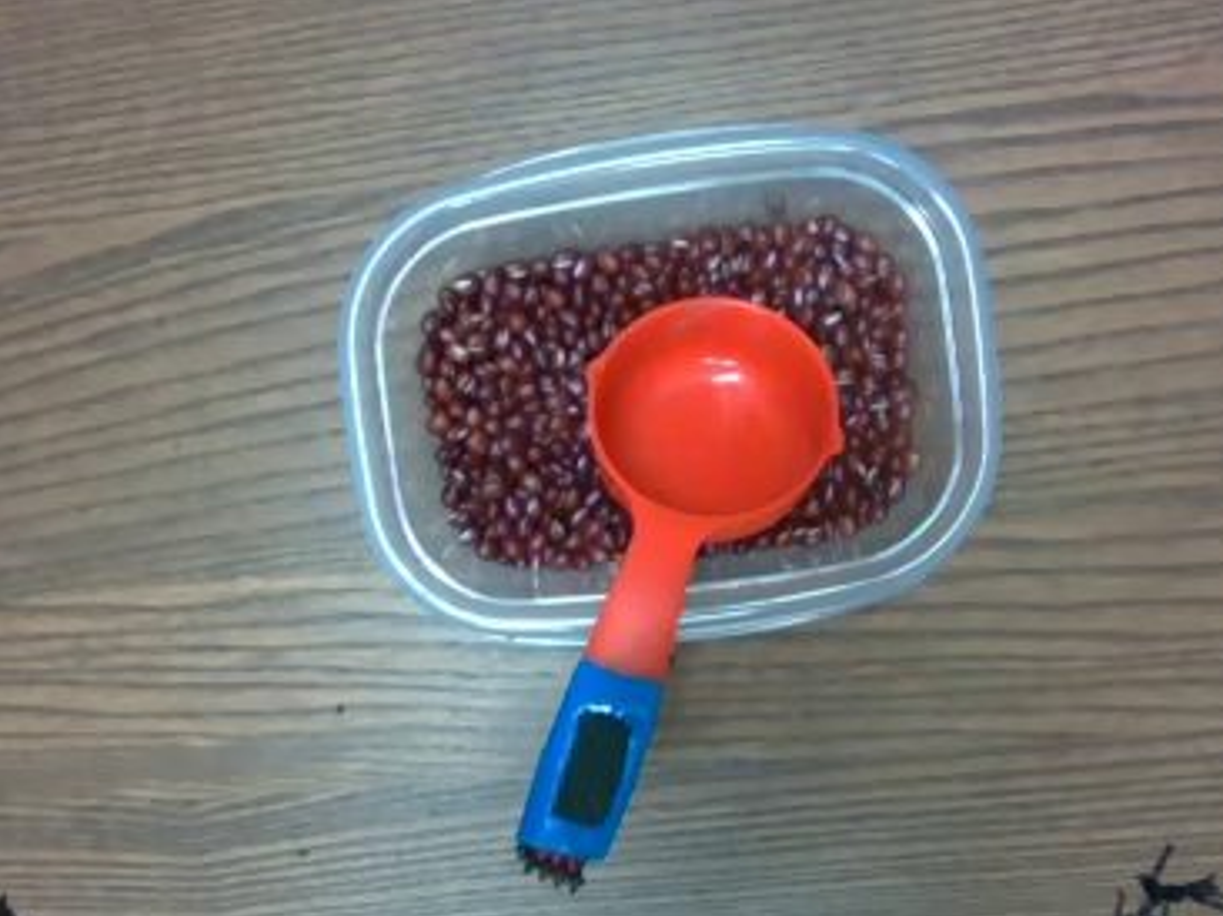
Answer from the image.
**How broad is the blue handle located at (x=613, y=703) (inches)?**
0.9 inches

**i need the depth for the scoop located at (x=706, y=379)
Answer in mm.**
288 millimetres

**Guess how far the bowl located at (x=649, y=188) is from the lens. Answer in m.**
0.267 metres

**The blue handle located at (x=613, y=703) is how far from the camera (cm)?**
25.9 centimetres

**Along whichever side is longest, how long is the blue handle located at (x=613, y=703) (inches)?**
1.7 inches

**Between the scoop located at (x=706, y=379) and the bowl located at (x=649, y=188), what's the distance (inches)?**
2.0 inches

